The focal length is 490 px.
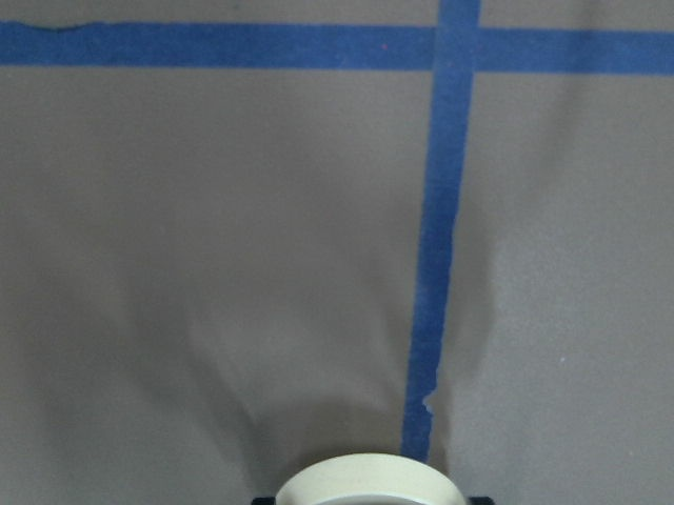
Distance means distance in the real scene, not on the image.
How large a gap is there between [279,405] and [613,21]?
142mm

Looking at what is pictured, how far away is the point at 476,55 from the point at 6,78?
0.116 m

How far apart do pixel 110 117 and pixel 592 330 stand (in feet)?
0.485

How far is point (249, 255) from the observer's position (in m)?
0.138

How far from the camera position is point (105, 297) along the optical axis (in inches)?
5.64

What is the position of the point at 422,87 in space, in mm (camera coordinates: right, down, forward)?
(21, -41, 121)

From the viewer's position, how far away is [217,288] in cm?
14.2

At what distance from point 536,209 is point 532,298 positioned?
0.089 ft

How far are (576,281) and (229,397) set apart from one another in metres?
0.112

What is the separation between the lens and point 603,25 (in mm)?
117

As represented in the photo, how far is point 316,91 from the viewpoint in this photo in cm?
12.1

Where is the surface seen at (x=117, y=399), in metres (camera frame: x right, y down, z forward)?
(-0.072, 0.047, 0.159)

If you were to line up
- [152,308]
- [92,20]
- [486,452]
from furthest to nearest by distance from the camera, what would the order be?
1. [486,452]
2. [152,308]
3. [92,20]

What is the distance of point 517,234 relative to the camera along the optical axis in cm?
13.5

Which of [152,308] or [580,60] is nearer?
[580,60]

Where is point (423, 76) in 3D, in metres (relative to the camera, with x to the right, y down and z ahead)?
(0.021, -0.044, 0.120)

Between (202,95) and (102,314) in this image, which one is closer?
(202,95)

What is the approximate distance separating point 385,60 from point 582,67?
49mm

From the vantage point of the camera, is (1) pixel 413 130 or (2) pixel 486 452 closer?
(1) pixel 413 130

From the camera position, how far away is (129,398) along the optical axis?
15.9 cm

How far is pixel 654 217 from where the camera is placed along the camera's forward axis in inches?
5.23

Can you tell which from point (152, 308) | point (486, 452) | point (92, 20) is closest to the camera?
point (92, 20)

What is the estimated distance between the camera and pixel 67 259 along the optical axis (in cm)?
13.8
